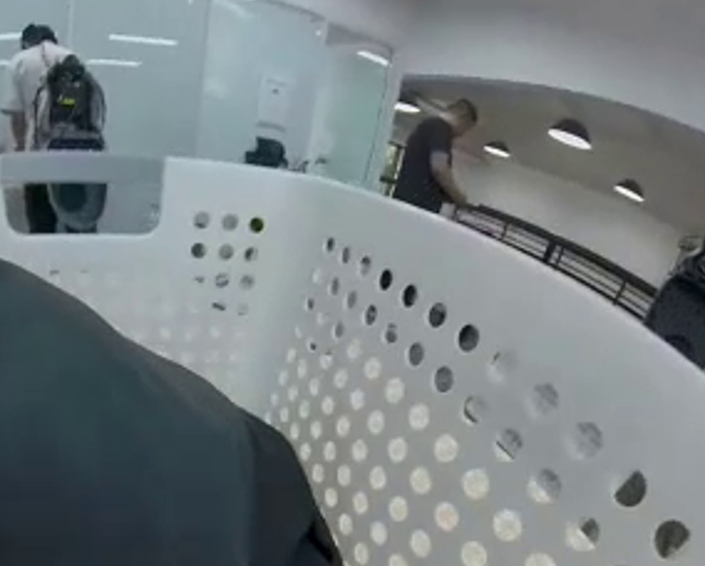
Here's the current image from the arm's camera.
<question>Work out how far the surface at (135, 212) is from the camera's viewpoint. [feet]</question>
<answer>Approx. 9.6 feet.</answer>
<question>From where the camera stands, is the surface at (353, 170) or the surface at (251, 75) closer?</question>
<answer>The surface at (251, 75).</answer>
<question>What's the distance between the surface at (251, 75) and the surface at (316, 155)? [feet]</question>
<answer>Approx. 3.3 feet.</answer>
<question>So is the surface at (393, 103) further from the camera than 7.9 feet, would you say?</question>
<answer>Yep.</answer>
